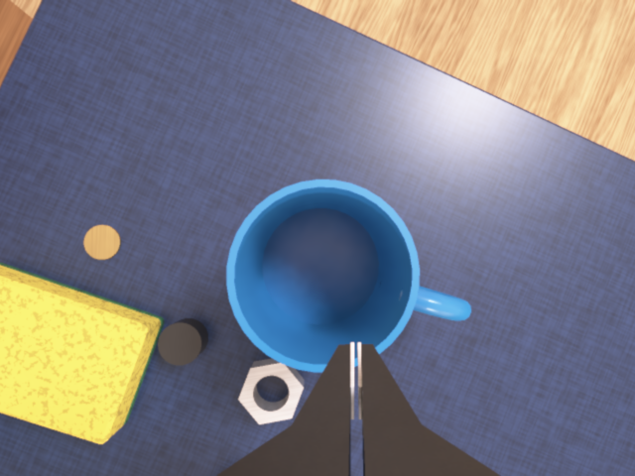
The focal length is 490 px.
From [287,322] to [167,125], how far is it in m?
0.139

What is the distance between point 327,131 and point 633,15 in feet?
3.533

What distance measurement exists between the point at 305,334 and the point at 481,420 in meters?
0.133

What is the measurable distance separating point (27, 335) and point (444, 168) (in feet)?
0.819

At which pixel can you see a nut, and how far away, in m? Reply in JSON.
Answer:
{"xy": [270, 408], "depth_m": 0.288}

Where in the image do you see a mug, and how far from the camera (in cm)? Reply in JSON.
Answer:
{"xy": [326, 274], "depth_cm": 29.7}

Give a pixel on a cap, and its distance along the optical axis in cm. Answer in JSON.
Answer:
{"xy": [183, 341], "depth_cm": 28.1}

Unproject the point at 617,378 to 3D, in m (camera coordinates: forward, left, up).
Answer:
(0.300, -0.191, -0.089)

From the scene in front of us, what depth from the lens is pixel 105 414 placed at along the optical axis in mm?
266

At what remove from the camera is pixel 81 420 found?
0.266 m

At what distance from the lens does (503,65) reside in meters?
1.020

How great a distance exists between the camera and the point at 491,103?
0.303m

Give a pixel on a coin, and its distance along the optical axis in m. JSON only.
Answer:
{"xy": [102, 242], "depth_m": 0.298}

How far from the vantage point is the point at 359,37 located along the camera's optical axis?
0.304m

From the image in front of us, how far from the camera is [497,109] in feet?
0.995

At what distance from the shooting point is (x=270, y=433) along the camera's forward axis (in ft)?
0.979

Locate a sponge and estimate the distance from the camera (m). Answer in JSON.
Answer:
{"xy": [42, 350], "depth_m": 0.267}

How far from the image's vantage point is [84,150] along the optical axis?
0.302 m

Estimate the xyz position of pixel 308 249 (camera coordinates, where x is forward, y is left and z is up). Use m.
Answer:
(0.297, 0.005, -0.007)
